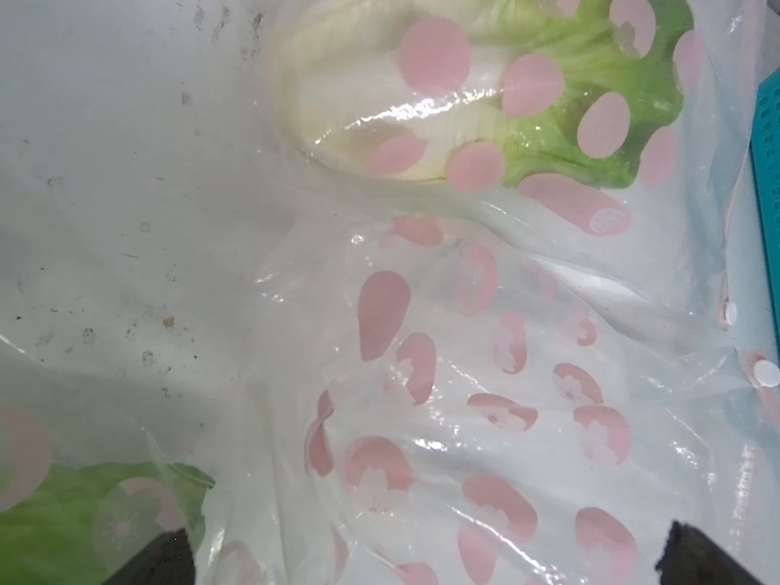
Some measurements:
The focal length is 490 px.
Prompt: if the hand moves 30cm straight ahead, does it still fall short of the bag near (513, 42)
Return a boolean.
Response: False

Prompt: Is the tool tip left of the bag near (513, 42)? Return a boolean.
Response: True

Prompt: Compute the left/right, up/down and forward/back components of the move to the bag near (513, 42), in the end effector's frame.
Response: Right by 3.1cm, up by 8.0cm and forward by 13.6cm

